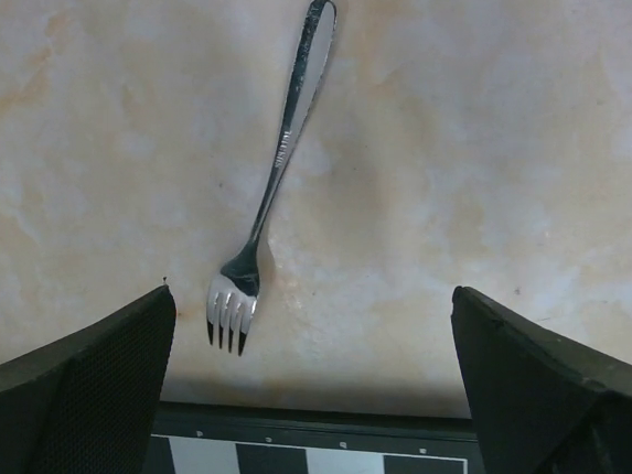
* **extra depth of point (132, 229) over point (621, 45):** 7cm.
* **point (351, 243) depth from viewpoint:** 21cm.
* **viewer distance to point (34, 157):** 23cm.
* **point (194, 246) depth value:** 23cm.
